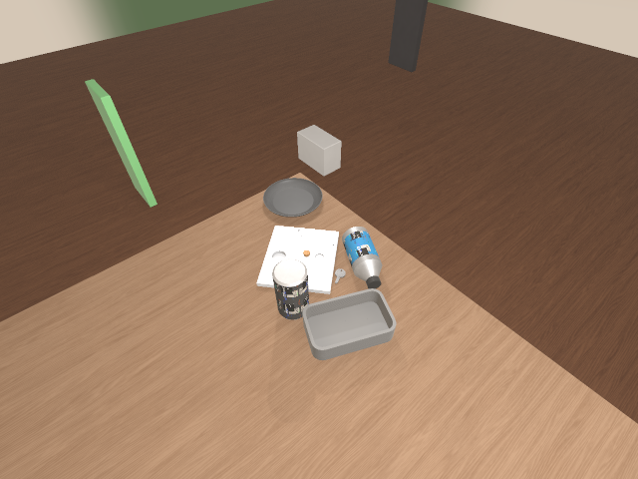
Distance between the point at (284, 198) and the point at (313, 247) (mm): 210 millimeters
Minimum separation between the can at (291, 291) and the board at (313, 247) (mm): 10 millimeters
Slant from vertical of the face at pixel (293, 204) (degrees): 90 deg
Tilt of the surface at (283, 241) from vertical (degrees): 90 deg
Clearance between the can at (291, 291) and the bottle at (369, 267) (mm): 113 millimeters
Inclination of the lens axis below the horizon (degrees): 47 deg
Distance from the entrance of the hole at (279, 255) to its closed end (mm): 10 millimeters
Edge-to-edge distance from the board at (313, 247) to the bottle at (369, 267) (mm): 15 millimeters
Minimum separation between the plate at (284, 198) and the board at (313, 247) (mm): 30 millimeters
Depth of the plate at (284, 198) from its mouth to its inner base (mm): 17 millimeters
